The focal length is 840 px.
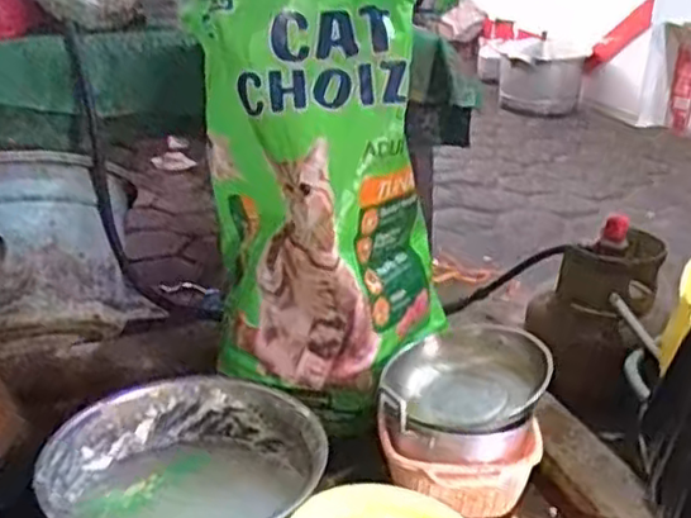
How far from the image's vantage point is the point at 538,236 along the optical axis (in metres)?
2.278

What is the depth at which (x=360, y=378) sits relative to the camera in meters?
1.260

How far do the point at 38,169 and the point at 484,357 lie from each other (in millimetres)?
750

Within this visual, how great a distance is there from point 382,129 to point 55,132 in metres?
0.586

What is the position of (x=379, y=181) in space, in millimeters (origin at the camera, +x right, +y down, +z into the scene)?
(48, -110, 1191)

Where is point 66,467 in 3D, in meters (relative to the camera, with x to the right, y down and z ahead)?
(-0.388, 0.290, 1.159)

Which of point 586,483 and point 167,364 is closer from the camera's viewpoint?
point 586,483

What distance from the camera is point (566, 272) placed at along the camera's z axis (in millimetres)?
1416

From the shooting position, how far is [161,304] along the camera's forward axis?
168.3 centimetres

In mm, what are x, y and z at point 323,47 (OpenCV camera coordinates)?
(-31, -295, 1176)

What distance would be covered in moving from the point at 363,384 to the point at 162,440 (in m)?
0.321

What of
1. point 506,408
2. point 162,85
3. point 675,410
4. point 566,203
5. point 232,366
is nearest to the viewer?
point 675,410

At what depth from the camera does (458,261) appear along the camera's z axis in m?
2.083

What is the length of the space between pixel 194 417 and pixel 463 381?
0.420 meters

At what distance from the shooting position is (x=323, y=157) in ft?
3.795

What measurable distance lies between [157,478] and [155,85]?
705 mm

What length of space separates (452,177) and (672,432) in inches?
84.39

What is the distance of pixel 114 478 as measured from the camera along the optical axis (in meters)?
1.231

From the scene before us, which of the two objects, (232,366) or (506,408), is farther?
(232,366)

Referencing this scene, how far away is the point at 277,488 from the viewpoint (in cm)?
126.7

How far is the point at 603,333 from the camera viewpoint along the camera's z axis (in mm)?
1374

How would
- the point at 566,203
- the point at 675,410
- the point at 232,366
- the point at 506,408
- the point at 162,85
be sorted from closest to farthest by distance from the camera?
the point at 675,410 → the point at 506,408 → the point at 232,366 → the point at 162,85 → the point at 566,203

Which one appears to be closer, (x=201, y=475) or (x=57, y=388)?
(x=201, y=475)
